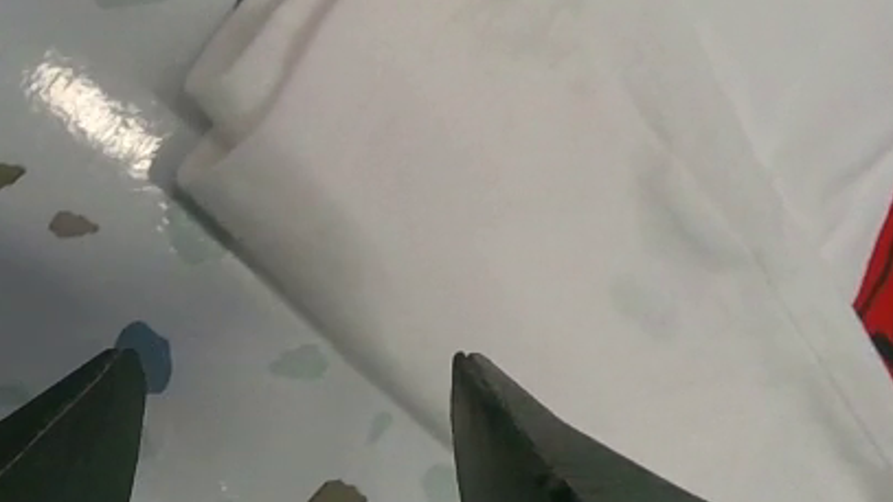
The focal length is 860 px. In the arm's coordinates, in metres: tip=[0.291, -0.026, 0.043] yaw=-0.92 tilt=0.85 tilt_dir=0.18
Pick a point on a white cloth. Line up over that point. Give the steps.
White cloth: pixel (534, 97)
Spot straight below the gripper: (221, 330)
Offset right in the picture: about 0.082 m
Offset up in the picture: about 0.050 m
Picture right, in the arm's axes = (cos(yaw), sin(yaw)) = (cos(-0.92), sin(-0.92)) = (0.606, -0.796)
Picture up, in the arm's axes = (-sin(yaw), cos(yaw)) = (0.796, 0.606)
Move = offset right * picture right + offset up * picture up = 0.082 * (0.606, -0.796) + 0.050 * (0.796, 0.606) = (0.089, -0.035) m
Goal = tip + move = (0.291, -0.026) + (0.089, -0.035) = (0.380, -0.061) m
Length of the move = sqrt(0.089^2 + (-0.035)^2) = 0.096 m
Lined up before moving (within 0.02 m)? 0.096 >= 0.02, so no
